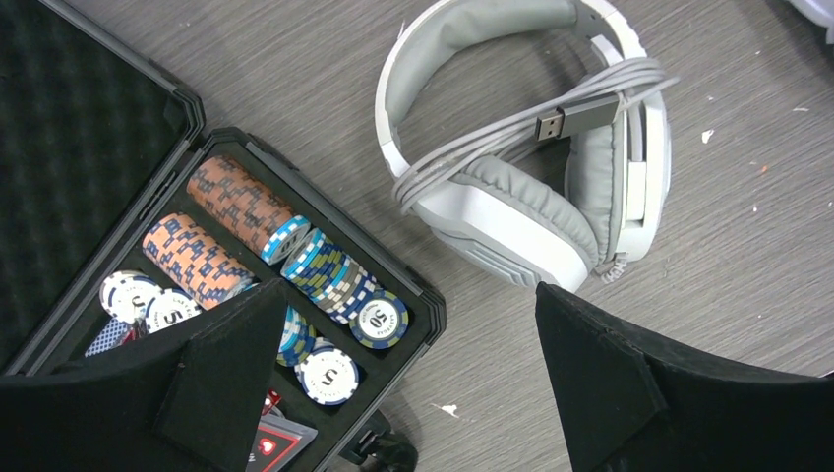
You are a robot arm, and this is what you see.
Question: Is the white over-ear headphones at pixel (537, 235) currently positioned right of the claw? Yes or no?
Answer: yes

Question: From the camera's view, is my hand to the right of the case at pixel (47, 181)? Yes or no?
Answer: yes

